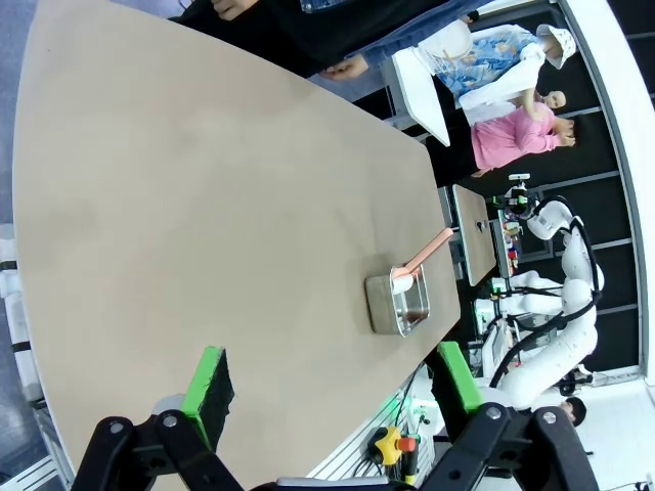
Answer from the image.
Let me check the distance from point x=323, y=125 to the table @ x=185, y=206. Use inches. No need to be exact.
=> 14 inches
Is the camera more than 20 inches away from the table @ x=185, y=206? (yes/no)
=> no
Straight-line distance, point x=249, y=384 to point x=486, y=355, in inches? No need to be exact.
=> 79 inches
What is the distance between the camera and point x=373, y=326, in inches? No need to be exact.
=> 25 inches
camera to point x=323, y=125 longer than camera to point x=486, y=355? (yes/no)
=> no
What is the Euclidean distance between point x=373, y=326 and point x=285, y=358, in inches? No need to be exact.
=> 10 inches
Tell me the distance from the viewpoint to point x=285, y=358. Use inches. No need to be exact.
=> 17 inches
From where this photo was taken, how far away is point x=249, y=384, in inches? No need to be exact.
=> 15 inches
